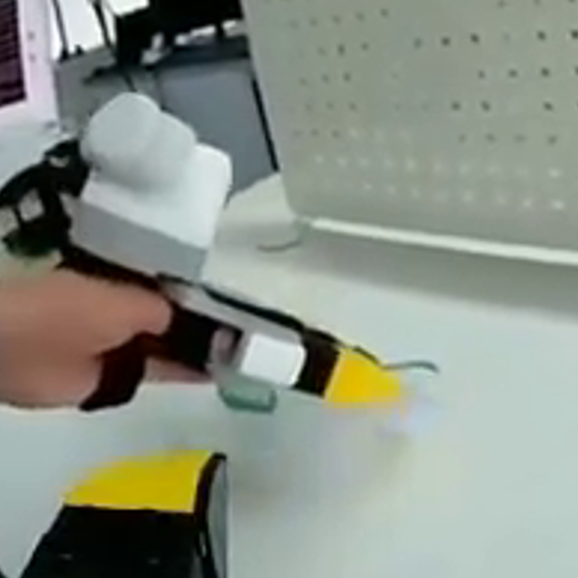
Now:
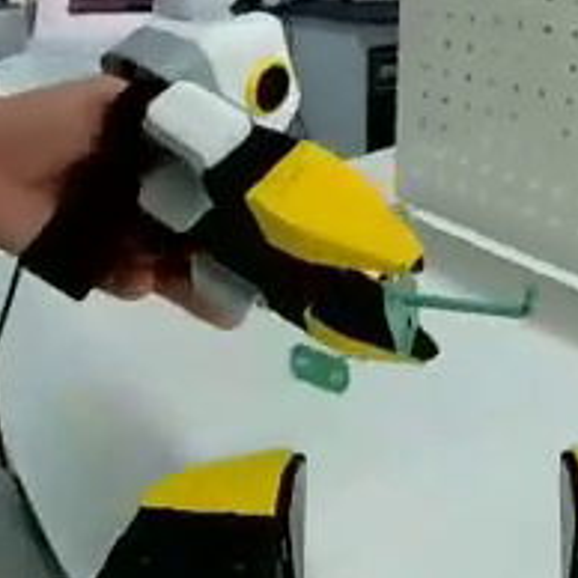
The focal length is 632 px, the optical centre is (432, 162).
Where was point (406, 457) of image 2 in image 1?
[348, 457]
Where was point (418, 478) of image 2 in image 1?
[363, 473]
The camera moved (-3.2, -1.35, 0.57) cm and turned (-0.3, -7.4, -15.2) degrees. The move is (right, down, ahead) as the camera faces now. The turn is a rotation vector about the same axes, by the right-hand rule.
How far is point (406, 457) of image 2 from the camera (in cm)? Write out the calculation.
Same point in image 1: (348, 457)
Lens distortion: too large to triangulate
Depth by eye ≈ 32.1 cm
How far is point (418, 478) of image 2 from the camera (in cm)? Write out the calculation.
Same point in image 1: (363, 473)
Lens distortion: too large to triangulate
Depth by eye ≈ 30.6 cm
